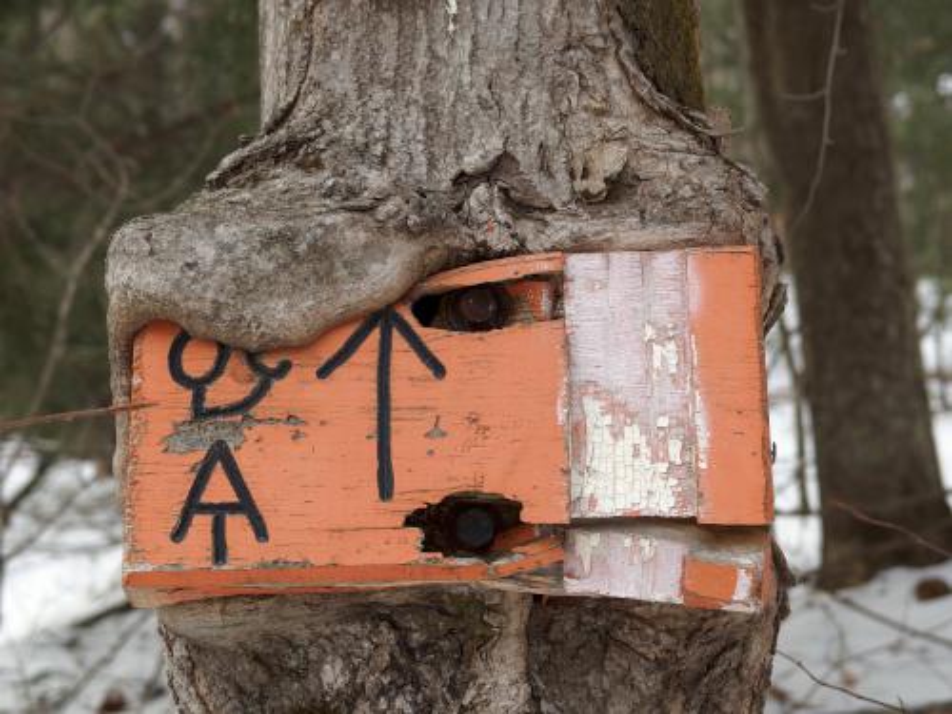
**Question:** The painted trail marker is how far from the camera?
**Answer:** About 84.9 cm from the camera.

**Question:** How far does the painted trail marker extend at its longest?
**Answer:** Probably 30.0 cm.

